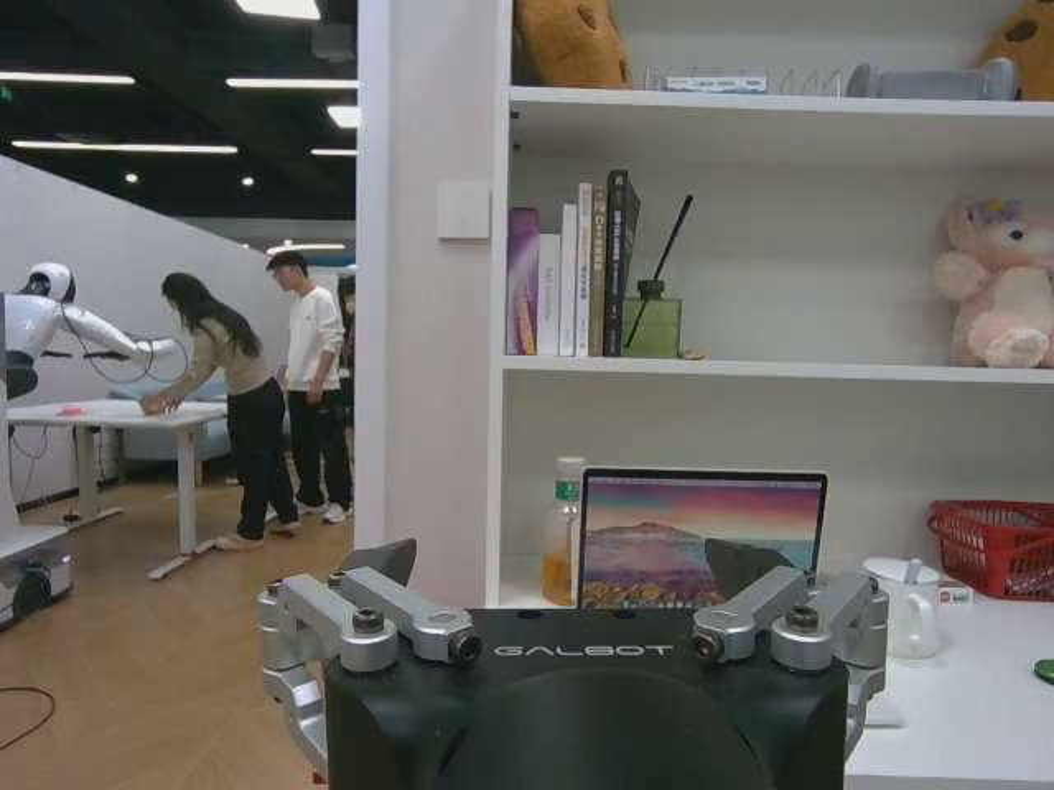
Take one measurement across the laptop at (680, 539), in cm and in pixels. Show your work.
Real size ≈ 29.7 cm
Endpoints: (580, 537), (818, 543)
Size in the image = √((818 - 580)² + (543 - 537)²) = 238 px
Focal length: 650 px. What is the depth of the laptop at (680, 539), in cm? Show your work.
Distance from the camera = focal length × real size / size in the image = 650 × 29.7 / 238 = 81.1 cm
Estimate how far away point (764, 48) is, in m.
1.051
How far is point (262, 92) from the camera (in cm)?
595.7
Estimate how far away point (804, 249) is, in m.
1.077
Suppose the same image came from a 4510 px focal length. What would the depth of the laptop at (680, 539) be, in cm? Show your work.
Distance from the camera = focal length × real size / size in the image = 4510 × 29.7 / 238 = 562.8 cm
